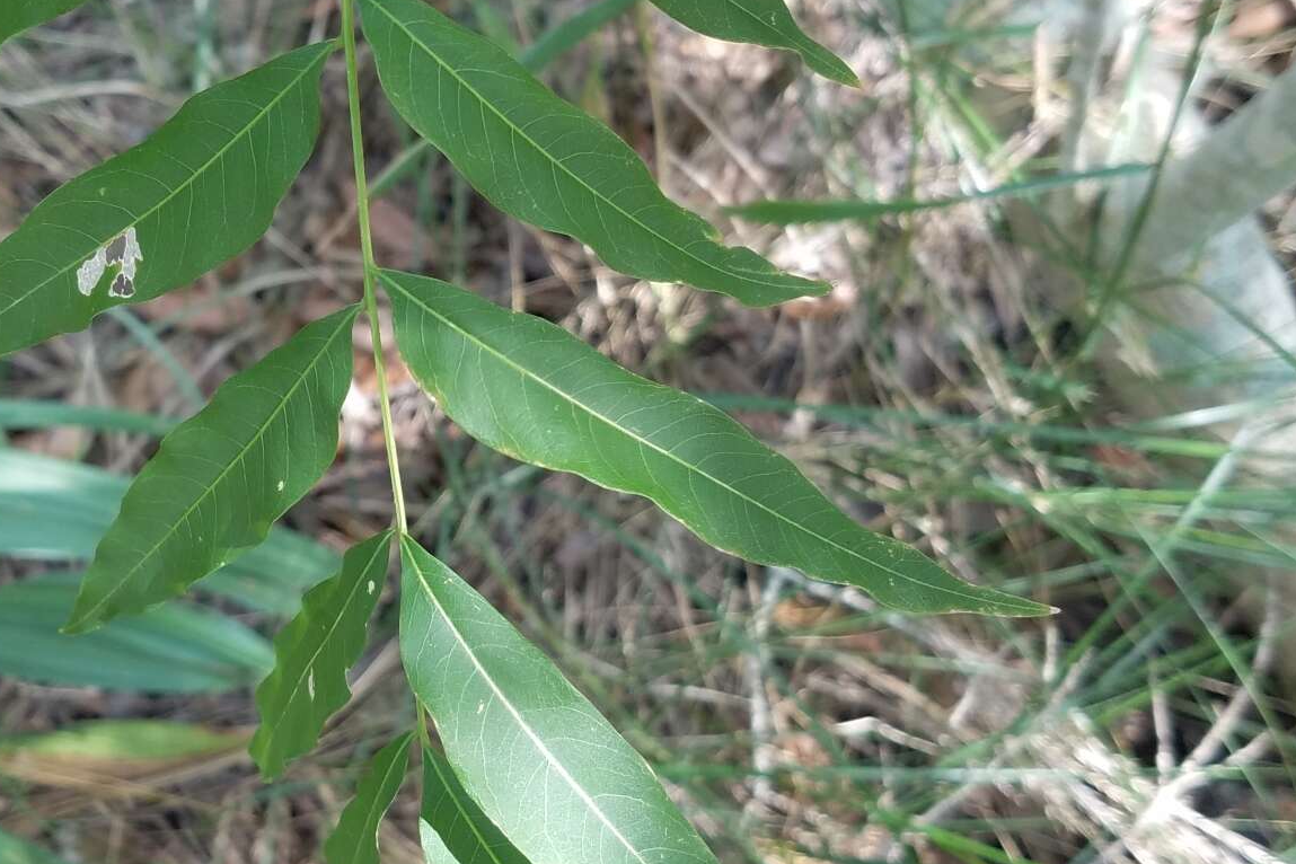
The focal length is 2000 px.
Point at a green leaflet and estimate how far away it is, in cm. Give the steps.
Pixel: (652, 449)
Opposite edges: (384, 282), (1040, 615)
Apparent size = √((1040 − 384)² + (615 − 282)²) = 736 px
Real size ≈ 9.8 cm
Distance from the camera = focal length × real size ÷ apparent size = 2000 × 9.8 ÷ 736 = 26.6 cm
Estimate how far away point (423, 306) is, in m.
0.285
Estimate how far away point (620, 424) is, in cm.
26.7
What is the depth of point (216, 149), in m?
0.279
